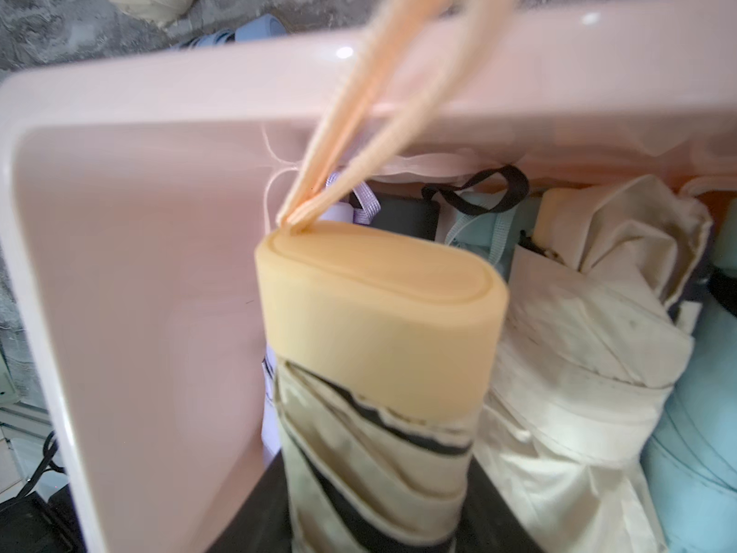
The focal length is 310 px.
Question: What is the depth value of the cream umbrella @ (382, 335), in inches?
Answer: 2.1

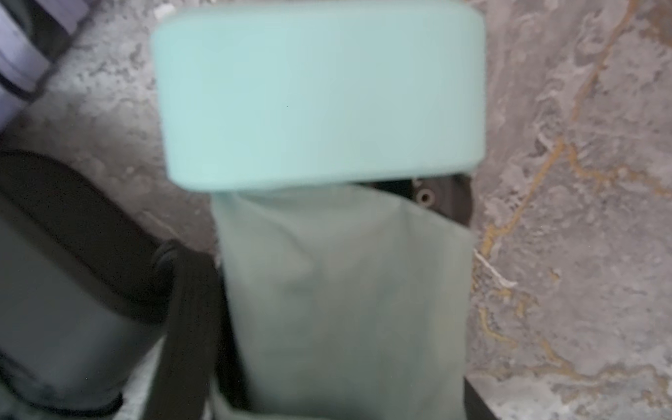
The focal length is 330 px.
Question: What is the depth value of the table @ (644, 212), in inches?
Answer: 3.4

